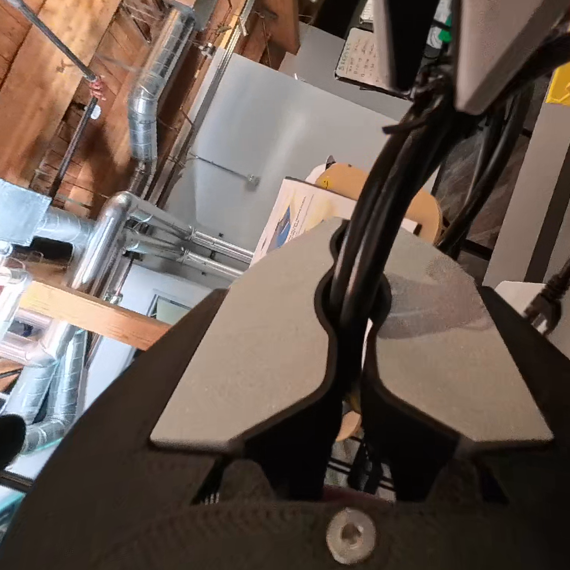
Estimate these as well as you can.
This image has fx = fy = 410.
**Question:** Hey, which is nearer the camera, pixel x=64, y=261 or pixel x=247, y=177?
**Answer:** Pixel x=64, y=261

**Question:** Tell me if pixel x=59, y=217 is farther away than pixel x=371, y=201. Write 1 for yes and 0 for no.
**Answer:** 1

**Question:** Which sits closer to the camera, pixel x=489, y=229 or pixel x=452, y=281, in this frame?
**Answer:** Pixel x=452, y=281

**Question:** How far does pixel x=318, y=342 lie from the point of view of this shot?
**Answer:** 0.08 m

